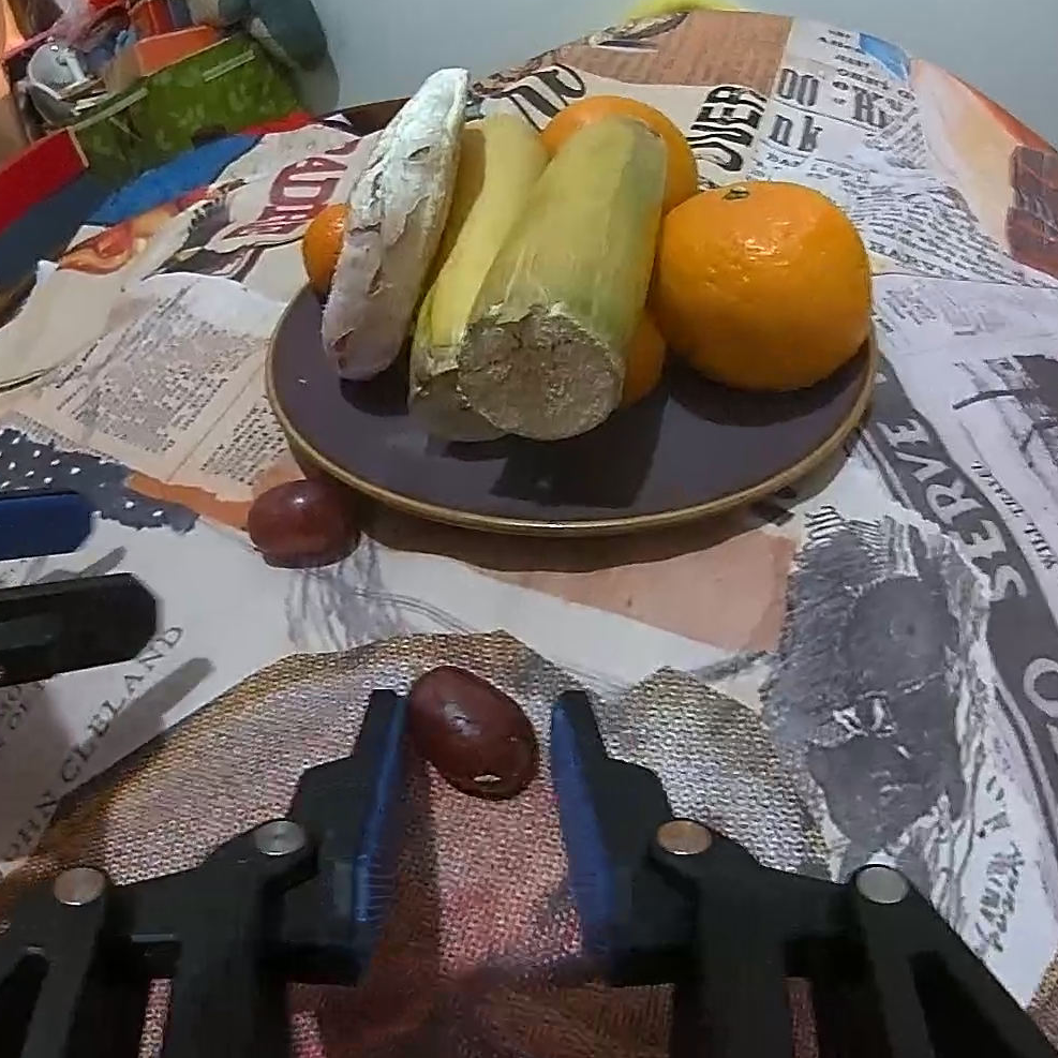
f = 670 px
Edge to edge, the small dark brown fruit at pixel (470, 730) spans 0.019 metres.
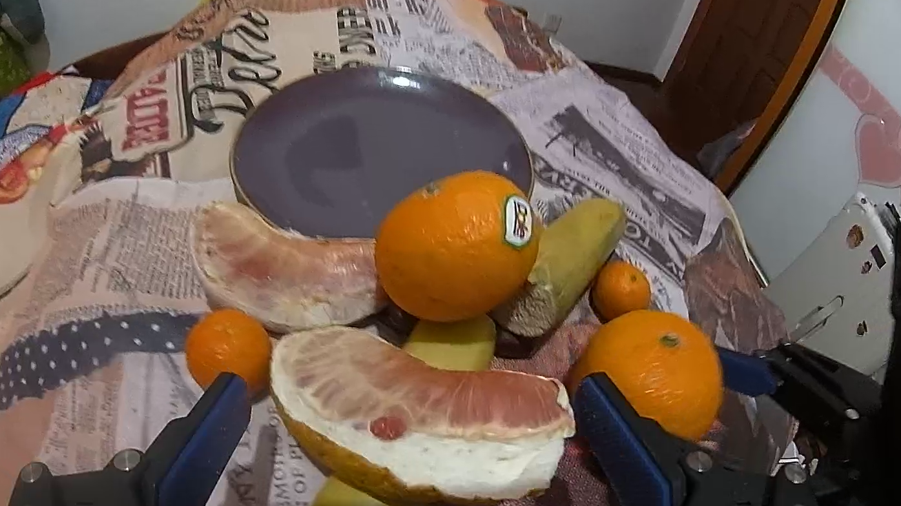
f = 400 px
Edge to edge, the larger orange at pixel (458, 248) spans 0.058 metres.
